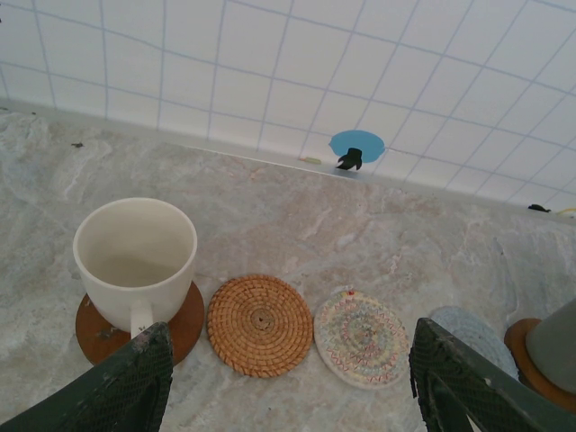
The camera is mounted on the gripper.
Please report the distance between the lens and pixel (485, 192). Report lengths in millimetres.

638 millimetres.

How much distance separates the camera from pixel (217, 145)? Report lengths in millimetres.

544 millimetres.

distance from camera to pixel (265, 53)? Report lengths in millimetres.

457 millimetres.

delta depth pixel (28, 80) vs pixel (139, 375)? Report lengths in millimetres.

405 millimetres.

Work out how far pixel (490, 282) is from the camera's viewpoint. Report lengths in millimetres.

477 millimetres.

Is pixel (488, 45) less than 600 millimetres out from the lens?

Yep.

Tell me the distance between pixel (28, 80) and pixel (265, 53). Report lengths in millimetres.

330 millimetres.

